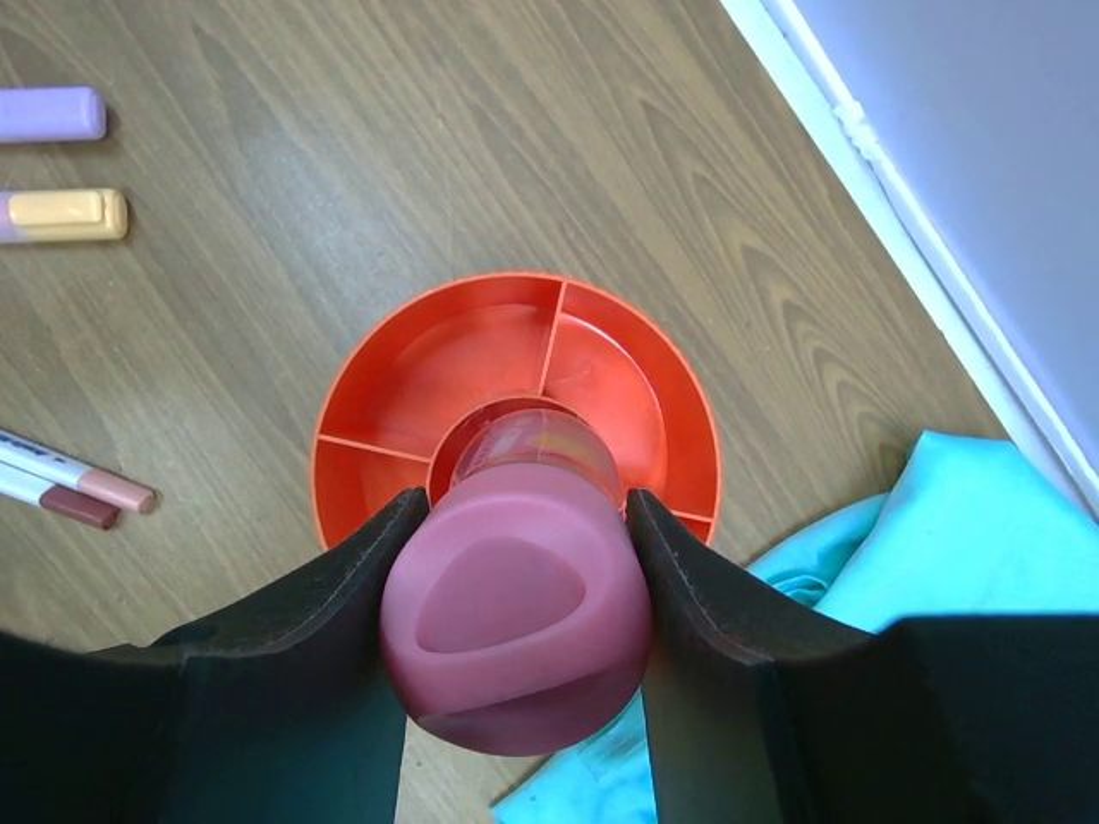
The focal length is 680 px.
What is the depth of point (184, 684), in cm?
5.0
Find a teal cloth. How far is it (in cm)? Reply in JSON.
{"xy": [971, 533], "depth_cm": 32.5}
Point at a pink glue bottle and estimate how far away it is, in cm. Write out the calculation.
Location: (517, 617)
Edges: (382, 619), (635, 556)
Size in pixels = sqrt((635 - 382)^2 + (619 - 556)^2) = 261 px
Physical size: about 4.0 cm
Distance = focal length * physical size / size in pixels = 680 * 4.0 / 261 = 10.4 cm
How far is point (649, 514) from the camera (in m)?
0.123
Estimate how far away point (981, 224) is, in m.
0.343
